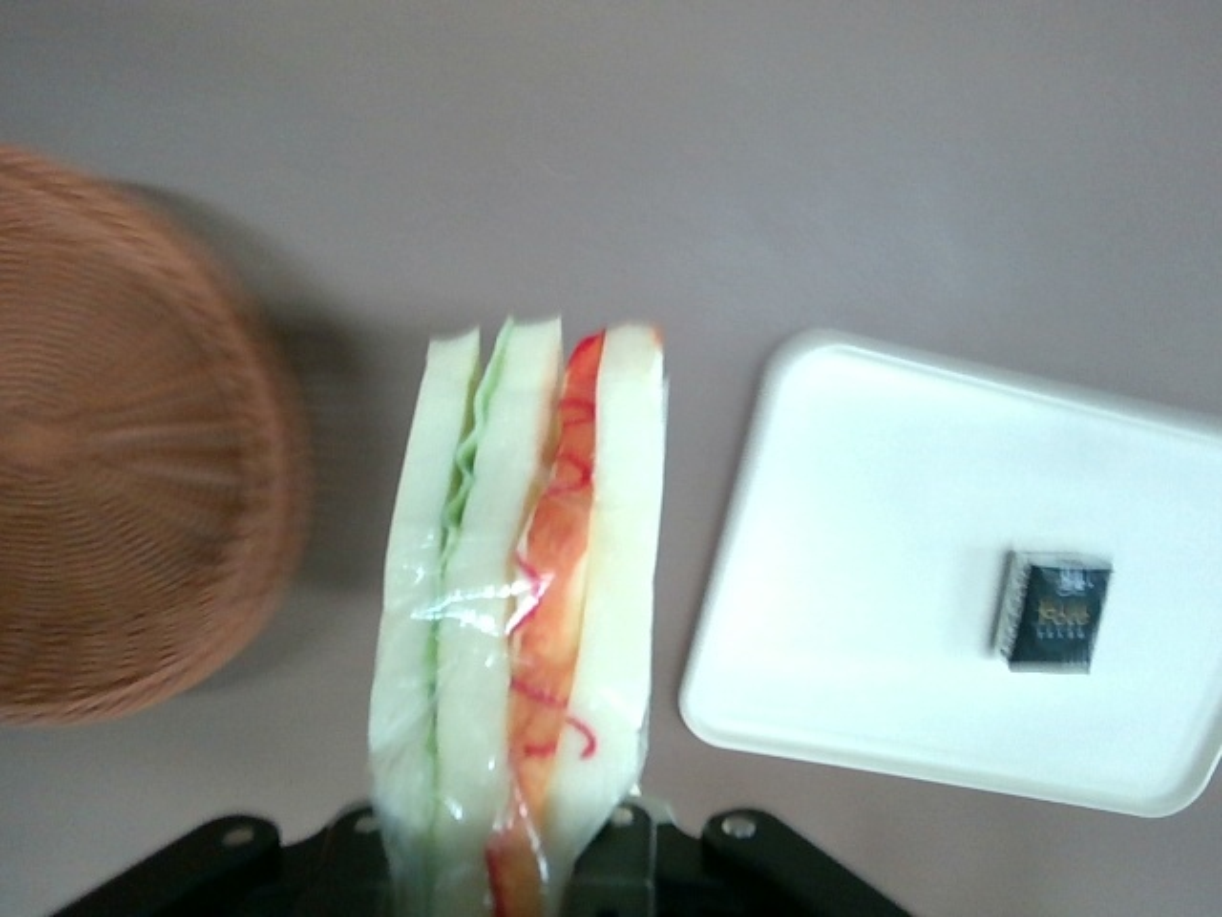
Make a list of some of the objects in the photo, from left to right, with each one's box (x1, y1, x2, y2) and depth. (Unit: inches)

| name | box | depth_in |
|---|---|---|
| brown wicker basket | [0, 147, 307, 724] | 16.0 |
| white tray | [682, 334, 1222, 816] | 17.5 |
| small black packet | [997, 552, 1111, 672] | 18.2 |

